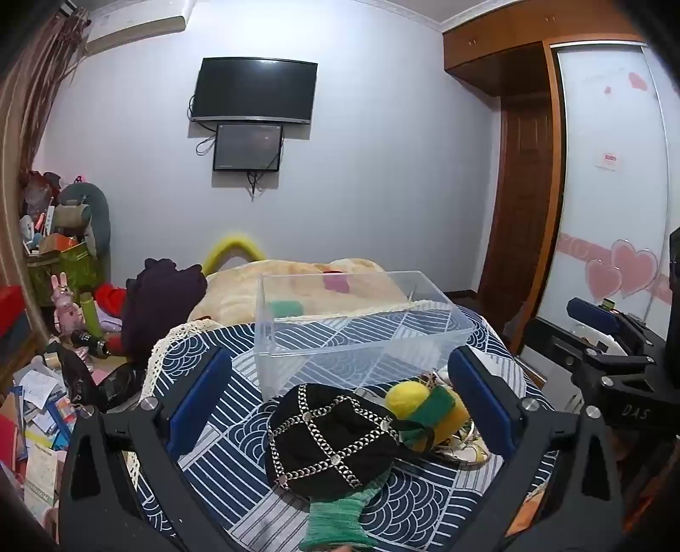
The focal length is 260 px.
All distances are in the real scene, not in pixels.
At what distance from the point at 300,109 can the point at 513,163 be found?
185.1 cm

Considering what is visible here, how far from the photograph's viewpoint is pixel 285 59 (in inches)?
46.01

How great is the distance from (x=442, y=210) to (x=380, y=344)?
6.589ft

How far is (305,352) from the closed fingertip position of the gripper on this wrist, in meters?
0.12

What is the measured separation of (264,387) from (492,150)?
2.66 m

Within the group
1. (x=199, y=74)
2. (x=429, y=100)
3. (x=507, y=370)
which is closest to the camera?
(x=507, y=370)

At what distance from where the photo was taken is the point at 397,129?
64.41 inches

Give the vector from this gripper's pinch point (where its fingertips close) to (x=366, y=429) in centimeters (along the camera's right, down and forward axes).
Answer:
(2.2, 9.1, 5.5)

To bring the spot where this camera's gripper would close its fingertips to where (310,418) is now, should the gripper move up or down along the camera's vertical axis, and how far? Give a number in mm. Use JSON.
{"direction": "down", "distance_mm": 83}

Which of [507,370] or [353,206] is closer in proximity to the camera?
[507,370]

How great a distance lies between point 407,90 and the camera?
1.55 m

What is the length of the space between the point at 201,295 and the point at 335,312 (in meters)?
0.57

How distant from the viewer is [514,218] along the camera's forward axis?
6.153 feet

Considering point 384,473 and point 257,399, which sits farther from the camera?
point 257,399

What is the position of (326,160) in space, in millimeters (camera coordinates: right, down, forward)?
(-90, -737, 1563)

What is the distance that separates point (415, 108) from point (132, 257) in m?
2.25

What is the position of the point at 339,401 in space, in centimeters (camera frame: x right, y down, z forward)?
(-0.1, 10.7, 20.2)

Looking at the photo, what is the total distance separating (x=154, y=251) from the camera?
1362 mm

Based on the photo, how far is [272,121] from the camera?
131.5 cm

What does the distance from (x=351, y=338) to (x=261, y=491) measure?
0.793 ft

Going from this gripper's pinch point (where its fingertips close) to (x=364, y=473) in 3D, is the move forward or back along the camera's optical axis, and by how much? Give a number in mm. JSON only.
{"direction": "forward", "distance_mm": 27}

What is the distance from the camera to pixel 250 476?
0.17m

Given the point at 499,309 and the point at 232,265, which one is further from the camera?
the point at 499,309

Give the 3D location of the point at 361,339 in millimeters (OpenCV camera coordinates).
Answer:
(29, 92, 369)

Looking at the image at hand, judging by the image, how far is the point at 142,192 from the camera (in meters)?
1.21

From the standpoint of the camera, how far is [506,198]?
194.0 cm

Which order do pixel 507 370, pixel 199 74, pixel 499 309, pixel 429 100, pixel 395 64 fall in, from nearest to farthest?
pixel 507 370 < pixel 199 74 < pixel 395 64 < pixel 429 100 < pixel 499 309
